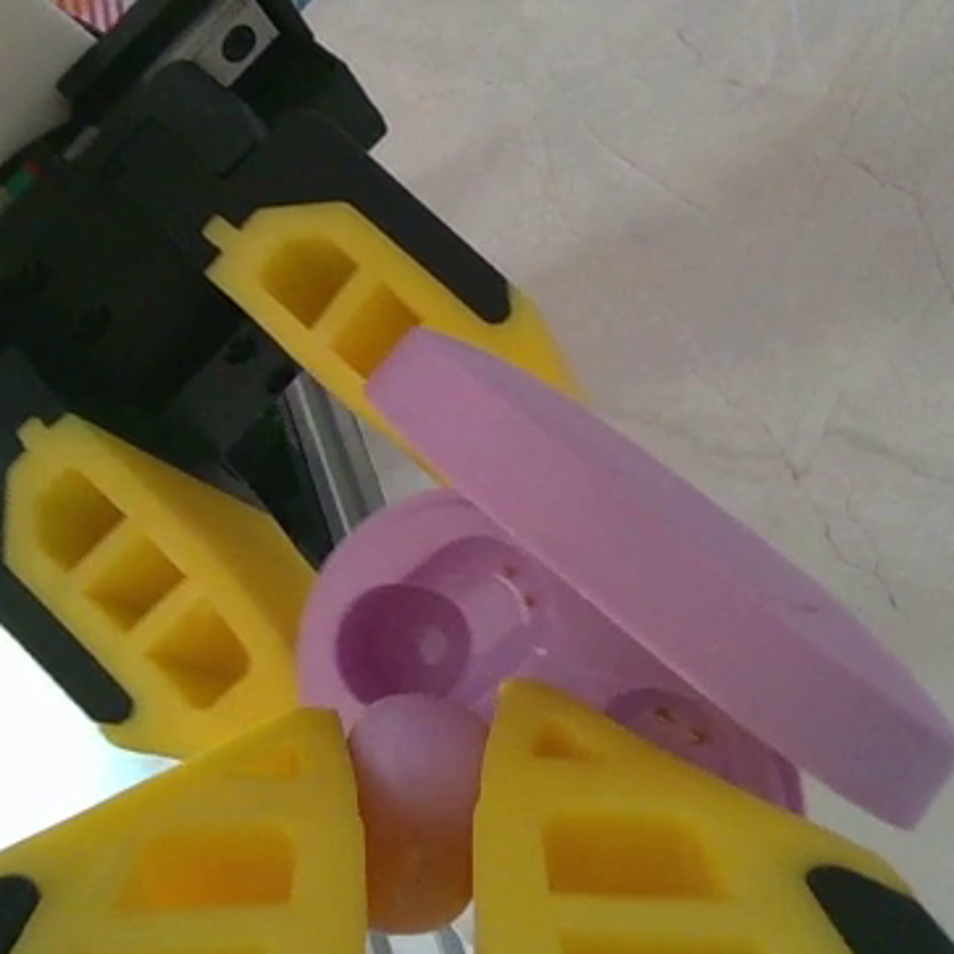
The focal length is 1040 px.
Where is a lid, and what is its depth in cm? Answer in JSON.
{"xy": [681, 576], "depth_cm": 7.5}
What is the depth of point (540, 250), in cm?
44.3
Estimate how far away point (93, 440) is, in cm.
12.9
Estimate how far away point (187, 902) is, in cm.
7.2
